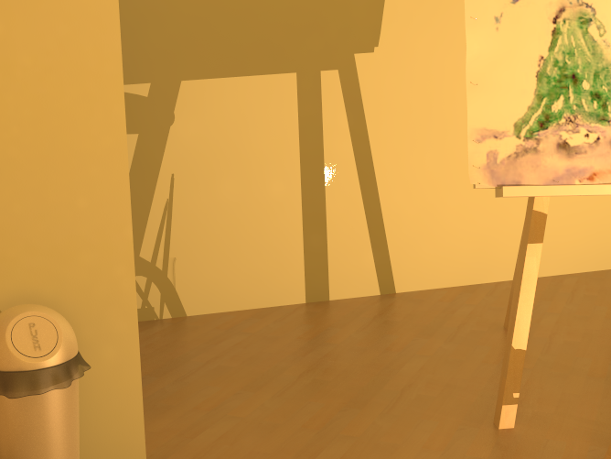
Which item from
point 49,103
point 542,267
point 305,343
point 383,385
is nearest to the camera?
point 49,103

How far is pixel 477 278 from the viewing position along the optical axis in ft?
13.9

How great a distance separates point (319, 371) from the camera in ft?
9.74

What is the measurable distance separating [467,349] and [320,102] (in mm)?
1335

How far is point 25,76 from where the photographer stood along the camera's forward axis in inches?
78.8

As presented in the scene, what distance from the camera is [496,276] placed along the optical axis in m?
4.27

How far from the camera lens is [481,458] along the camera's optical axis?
2251 millimetres

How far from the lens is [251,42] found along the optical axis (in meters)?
3.61

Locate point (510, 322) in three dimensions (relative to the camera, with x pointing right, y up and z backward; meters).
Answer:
(0.64, -0.29, -2.48)

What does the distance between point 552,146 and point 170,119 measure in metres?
1.75

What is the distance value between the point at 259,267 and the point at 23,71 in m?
1.93

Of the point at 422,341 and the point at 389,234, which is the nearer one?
the point at 422,341

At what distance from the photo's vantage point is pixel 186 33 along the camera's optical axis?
138 inches

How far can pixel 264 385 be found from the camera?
2840 millimetres

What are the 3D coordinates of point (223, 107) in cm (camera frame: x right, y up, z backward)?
(-36, 53, -361)

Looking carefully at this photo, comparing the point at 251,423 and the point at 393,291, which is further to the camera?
the point at 393,291

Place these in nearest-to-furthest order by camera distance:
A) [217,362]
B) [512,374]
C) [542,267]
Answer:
[512,374] < [217,362] < [542,267]

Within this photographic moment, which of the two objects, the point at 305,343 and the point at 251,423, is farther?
the point at 305,343

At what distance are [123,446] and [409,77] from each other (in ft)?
7.71

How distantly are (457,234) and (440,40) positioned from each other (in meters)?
0.96

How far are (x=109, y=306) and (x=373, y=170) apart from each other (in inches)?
79.1

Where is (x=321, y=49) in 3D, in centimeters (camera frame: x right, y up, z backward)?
(7, 81, -372)

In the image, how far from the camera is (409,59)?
153 inches
